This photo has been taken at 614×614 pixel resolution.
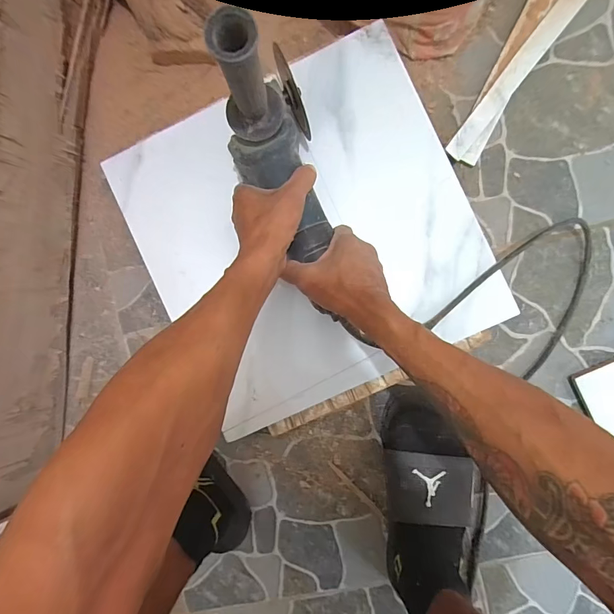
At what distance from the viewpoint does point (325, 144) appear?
45.9cm

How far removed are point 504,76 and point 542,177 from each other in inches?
5.24

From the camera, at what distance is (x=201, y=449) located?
0.229 meters

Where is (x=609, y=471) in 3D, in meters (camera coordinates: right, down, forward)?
(0.168, 0.092, 0.204)

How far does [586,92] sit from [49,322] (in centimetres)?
75.2

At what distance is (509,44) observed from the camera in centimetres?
46.6

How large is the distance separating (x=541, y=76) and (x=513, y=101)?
4.2cm

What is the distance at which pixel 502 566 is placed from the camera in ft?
1.605

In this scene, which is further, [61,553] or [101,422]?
[101,422]

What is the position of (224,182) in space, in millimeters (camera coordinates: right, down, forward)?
(-104, -157, 463)

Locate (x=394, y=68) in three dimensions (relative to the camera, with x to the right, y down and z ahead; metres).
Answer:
(0.107, -0.291, 0.448)

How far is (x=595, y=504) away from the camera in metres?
0.199

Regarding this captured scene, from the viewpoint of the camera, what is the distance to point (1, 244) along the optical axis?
1.340ft

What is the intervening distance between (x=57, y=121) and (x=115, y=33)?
159 millimetres

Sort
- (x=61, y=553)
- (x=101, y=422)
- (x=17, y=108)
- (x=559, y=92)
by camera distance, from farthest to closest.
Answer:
1. (x=559, y=92)
2. (x=17, y=108)
3. (x=101, y=422)
4. (x=61, y=553)

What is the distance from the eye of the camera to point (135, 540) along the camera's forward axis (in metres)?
0.177

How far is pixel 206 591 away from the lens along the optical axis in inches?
20.13

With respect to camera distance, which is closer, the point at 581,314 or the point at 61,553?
the point at 61,553

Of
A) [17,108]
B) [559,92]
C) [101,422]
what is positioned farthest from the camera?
[559,92]

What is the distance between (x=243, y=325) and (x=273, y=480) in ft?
1.007

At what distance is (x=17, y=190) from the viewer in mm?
417

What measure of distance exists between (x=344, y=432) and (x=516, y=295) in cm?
29.2

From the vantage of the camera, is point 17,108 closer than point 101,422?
No
